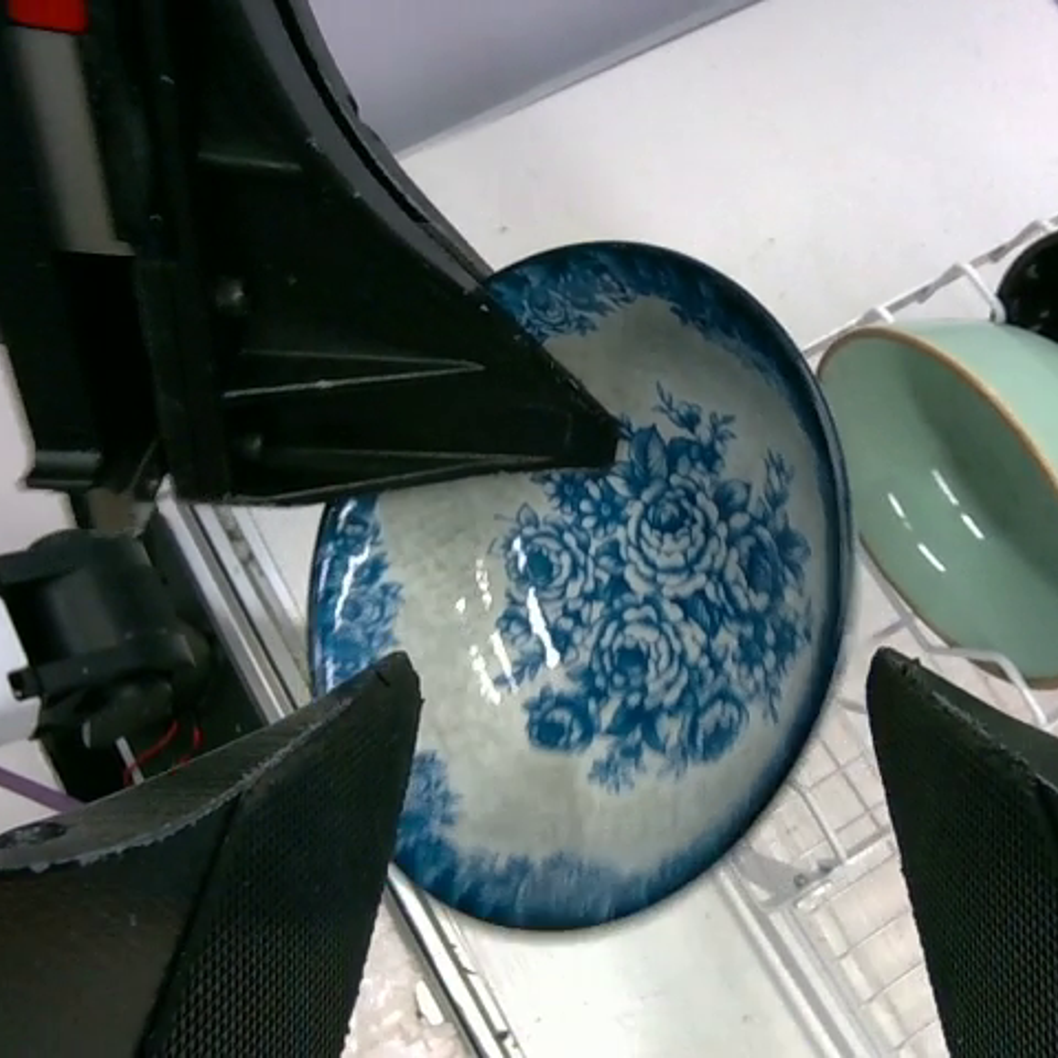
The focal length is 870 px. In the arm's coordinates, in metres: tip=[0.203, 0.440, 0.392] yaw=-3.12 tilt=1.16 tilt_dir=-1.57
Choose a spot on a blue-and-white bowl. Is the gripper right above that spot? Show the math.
Blue-and-white bowl: at (618, 633)
Going straight down, the gripper lands at: (638, 671)
Error right in the picture ≈ -0.004 m
Error up in the picture ≈ 0.008 m
Picture right, in the arm's axes = (cos(yaw), sin(yaw)) = (cos(-3.12), sin(-3.12)) = (-1.000, -0.022)
Picture up, in the arm's axes = (-sin(yaw), cos(yaw)) = (0.022, -1.000)
Move = error right × picture right + error up × picture up = -0.004 × (-1.000, -0.022) + 0.008 × (0.022, -1.000) = (0.004, -0.008) m
New position = tip + move = (0.203, 0.440) + (0.004, -0.008) = (0.207, 0.432) m
Length of the move = √(0.004² + (-0.008)²) = 0.009 m
Lined up (within 0.02 m)? 0.009 < 0.02, so yes
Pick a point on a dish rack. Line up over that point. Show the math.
Dish rack: at (838, 970)
Going straight down, the gripper lands at: (638, 671)
Error right in the picture ≈ 0.124 m
Error up in the picture ≈ -0.123 m
Picture right, in the arm's axes = (cos(yaw), sin(yaw)) = (cos(-3.12), sin(-3.12)) = (-1.000, -0.022)
Picture up, in the arm's axes = (-sin(yaw), cos(yaw)) = (0.022, -1.000)
Move = error right × picture right + error up × picture up = 0.124 × (-1.000, -0.022) + (-0.123) × (0.022, -1.000) = (-0.127, 0.120) m
New position = tip + move = (0.203, 0.440) + (-0.127, 0.120) = (0.076, 0.560) m
Length of the move = √((-0.127)² + 0.120²) = 0.175 m
Lined up to begin with (within 0.02 m)? 0.175 ≥ 0.02, so no
